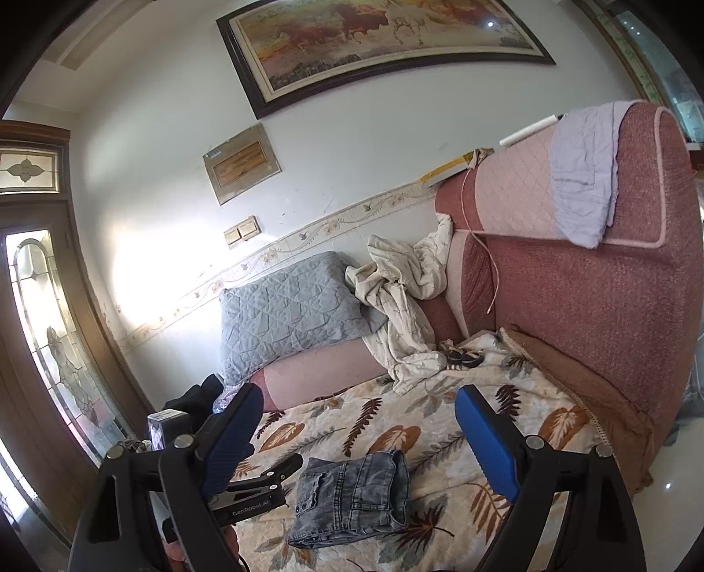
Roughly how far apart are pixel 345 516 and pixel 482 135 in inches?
59.65

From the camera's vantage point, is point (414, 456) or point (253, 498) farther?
point (414, 456)

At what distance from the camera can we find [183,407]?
3.022ft

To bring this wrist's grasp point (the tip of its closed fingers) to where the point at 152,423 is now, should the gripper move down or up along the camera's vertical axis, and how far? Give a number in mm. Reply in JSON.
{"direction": "down", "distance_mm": 73}

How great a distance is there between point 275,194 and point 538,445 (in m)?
1.208

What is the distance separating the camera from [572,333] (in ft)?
1.607

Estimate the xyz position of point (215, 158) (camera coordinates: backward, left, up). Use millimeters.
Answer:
(-989, 658, 707)

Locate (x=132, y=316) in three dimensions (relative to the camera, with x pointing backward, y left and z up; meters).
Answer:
(-1.160, 1.286, -0.035)

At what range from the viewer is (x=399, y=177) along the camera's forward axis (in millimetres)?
1064

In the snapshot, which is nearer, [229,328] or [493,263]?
[493,263]

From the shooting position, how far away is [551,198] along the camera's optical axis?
0.374m

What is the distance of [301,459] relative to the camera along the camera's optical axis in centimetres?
25.6

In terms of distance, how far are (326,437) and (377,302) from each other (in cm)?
46.0

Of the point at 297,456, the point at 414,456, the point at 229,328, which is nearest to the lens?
the point at 297,456

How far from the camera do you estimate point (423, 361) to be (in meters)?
0.801

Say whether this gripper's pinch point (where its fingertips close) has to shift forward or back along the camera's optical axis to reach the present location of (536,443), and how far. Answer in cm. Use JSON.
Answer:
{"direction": "back", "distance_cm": 6.3}

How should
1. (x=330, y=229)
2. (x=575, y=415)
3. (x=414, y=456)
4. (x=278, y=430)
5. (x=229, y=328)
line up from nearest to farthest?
(x=575, y=415), (x=414, y=456), (x=278, y=430), (x=229, y=328), (x=330, y=229)

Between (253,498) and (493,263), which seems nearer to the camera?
(253,498)

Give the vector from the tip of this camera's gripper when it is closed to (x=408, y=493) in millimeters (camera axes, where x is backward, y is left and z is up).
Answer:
(-297, -99, -315)

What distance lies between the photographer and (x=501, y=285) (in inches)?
31.70

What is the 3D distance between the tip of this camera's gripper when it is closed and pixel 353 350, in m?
0.804

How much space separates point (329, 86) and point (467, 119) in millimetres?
674

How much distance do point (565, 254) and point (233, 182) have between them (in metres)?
1.249

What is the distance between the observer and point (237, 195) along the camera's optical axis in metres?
1.048

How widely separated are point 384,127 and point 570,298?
3.332 feet

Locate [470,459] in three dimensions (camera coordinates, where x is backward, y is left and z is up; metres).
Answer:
(-0.442, -0.225, -0.295)

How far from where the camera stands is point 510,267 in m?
0.717
